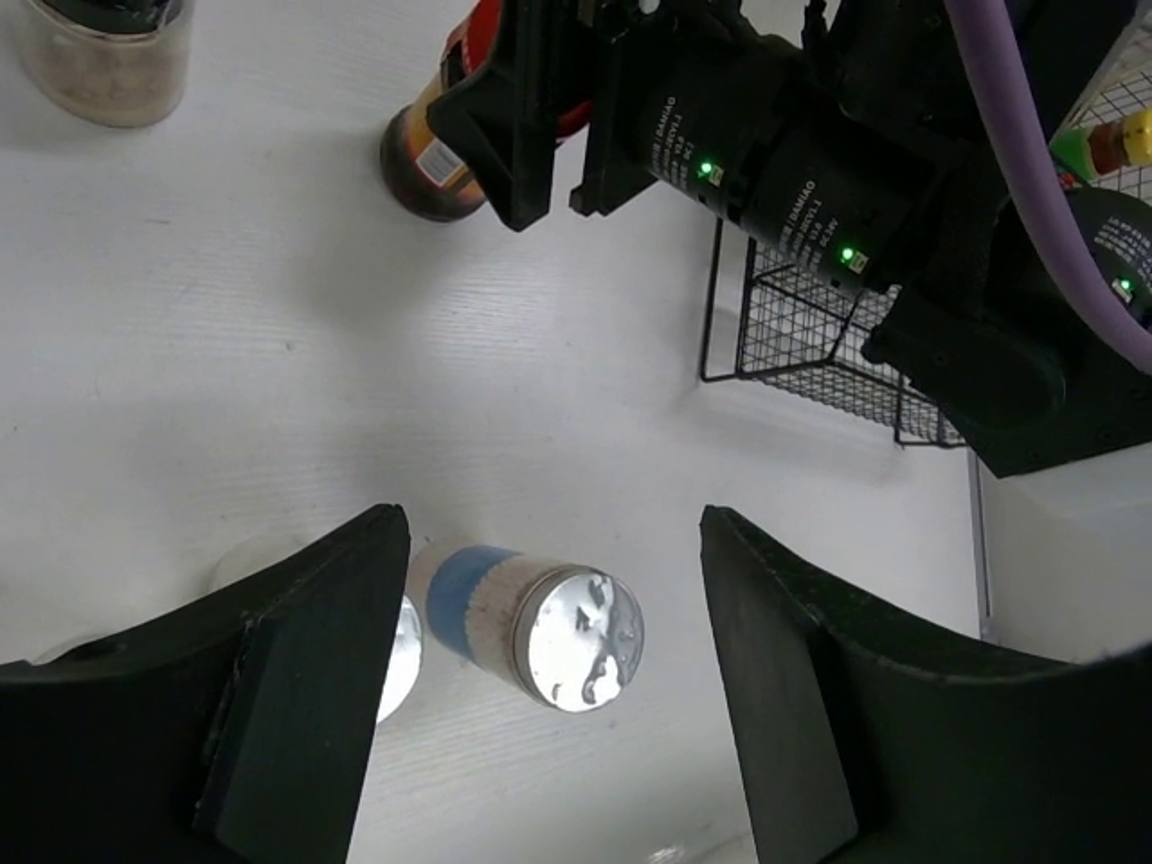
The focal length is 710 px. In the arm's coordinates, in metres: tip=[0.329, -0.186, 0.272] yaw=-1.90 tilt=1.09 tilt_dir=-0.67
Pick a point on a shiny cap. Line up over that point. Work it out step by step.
Shiny cap: pixel (582, 621)
Going straight down, the gripper lands at: (303, 515)
Error right in the picture ~ 0.080 m
Error up in the picture ~ -0.042 m
Picture right, in the arm's axes = (cos(yaw), sin(yaw)) = (cos(-1.90), sin(-1.90)) = (-0.323, -0.946)
Picture up, in the arm's axes = (-sin(yaw), cos(yaw)) = (0.946, -0.323)
Move = error right * picture right + error up * picture up = 0.080 * (-0.323, -0.946) + (-0.042) * (0.946, -0.323) = (-0.066, -0.062) m
New position = tip + move = (0.329, -0.186) + (-0.066, -0.062) = (0.263, -0.248) m
Length of the move = sqrt((-0.066)**2 + (-0.062)**2) = 0.091 m
Lined up already (within 0.02 m)? 0.091 >= 0.02, so no
